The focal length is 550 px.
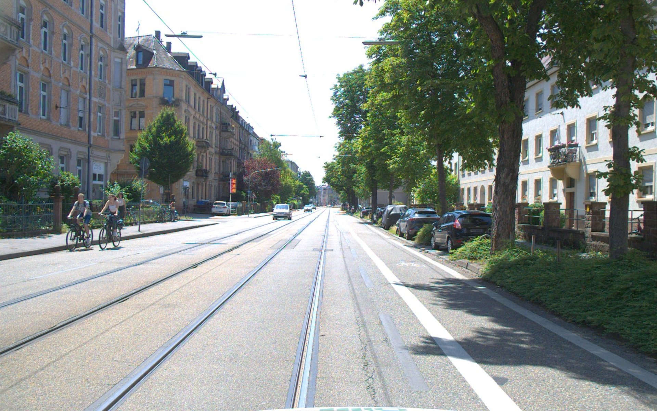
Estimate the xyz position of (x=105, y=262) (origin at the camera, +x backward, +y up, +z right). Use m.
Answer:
(-13.57, -1.41, -5.62)

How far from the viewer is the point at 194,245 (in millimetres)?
19354

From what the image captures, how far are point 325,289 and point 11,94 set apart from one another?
2510cm

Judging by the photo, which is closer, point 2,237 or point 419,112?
point 2,237

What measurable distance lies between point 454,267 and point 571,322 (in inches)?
270

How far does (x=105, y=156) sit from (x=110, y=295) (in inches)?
1434

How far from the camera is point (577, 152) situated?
3302 centimetres

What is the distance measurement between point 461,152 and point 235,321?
631 inches

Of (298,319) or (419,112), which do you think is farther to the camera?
(419,112)

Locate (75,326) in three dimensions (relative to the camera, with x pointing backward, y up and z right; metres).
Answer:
(-6.52, -1.40, -3.04)

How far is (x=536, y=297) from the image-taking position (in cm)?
950

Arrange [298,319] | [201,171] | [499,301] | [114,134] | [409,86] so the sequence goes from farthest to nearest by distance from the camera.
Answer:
[201,171] → [114,134] → [409,86] → [499,301] → [298,319]

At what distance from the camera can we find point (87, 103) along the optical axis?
39040 millimetres

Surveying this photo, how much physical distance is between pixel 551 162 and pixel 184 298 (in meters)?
31.1

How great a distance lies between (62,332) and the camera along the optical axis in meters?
6.25

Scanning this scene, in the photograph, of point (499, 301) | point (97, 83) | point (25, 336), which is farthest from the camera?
point (97, 83)

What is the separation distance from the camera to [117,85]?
43585 mm

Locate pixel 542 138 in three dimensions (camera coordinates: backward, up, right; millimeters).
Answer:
(-38567, 4263, 14566)

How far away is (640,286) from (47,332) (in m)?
7.38

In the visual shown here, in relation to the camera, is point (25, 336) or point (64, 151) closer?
point (25, 336)

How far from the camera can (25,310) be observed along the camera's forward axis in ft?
24.3

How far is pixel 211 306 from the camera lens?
26.6ft

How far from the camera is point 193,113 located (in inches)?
2724
